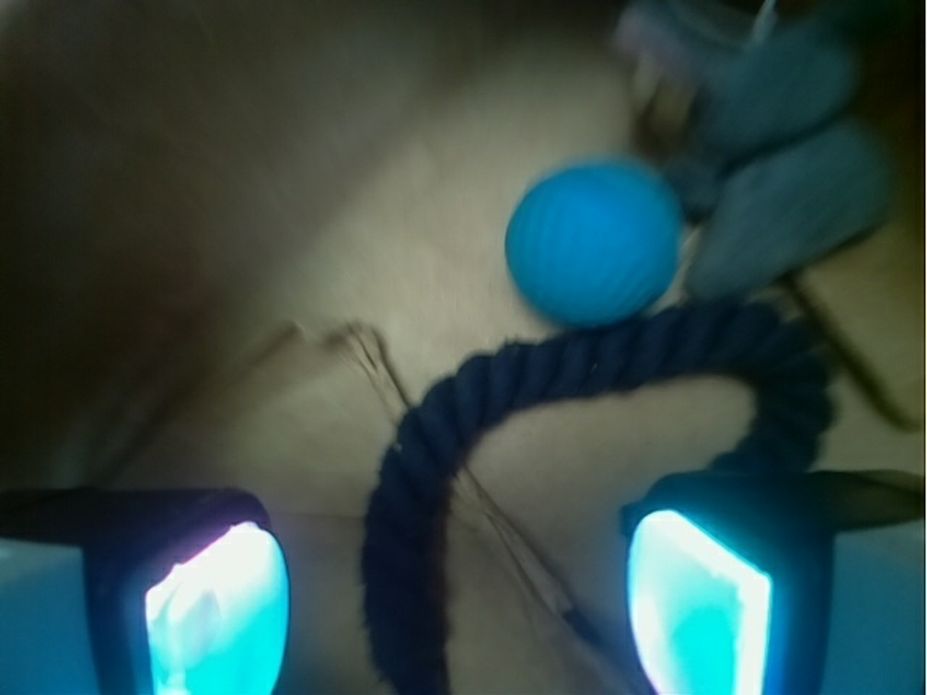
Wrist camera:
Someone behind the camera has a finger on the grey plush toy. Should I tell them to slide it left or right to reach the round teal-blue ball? left
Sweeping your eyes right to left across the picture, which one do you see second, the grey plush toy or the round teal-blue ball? the round teal-blue ball
